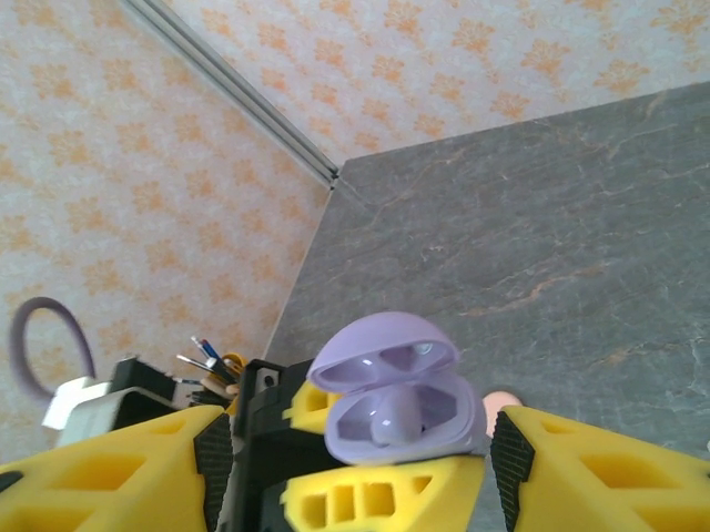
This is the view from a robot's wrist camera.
Q: Tell me the sideways offset of the lilac charging case at (405, 409) relative to the end effector. Use cm.
A: Right by 1.3 cm.
Q: What is the projected distance from the fingertips to the lilac charging case at (405, 409) along the approach direction? Use cm.
A: 2.5 cm.
